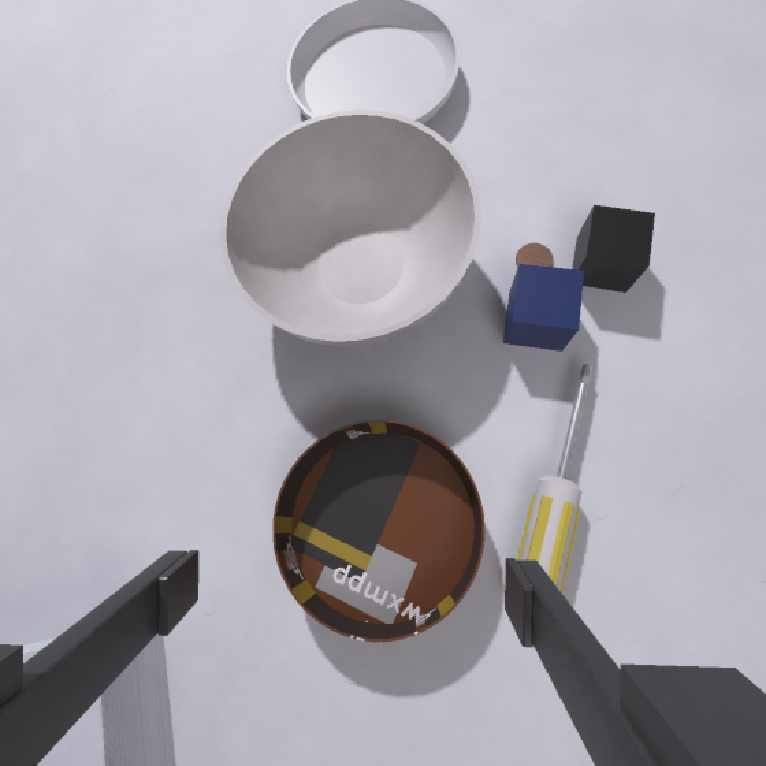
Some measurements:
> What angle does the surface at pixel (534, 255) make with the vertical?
roughly 90°
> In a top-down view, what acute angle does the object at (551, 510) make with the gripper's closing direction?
roughly 73°
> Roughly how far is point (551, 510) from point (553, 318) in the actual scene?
roughly 9 cm
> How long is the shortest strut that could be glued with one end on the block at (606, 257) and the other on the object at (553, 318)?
roughly 1 cm
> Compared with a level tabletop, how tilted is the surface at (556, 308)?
roughly 0°
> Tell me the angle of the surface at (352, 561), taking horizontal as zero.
roughly 0°
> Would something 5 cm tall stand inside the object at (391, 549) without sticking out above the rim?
no
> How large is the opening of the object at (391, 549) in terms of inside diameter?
roughly 9 cm
